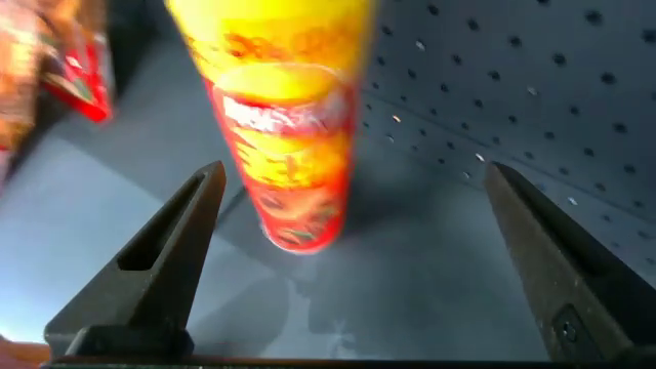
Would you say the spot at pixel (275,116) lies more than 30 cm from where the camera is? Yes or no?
No.

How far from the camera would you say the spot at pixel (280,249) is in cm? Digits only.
26.9

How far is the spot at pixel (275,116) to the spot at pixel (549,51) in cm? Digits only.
16.4

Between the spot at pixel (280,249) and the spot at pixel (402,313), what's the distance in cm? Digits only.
10.4

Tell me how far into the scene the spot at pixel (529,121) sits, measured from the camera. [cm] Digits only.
22.5

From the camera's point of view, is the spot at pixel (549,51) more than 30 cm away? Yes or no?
No.

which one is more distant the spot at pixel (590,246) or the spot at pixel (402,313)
spot at pixel (402,313)

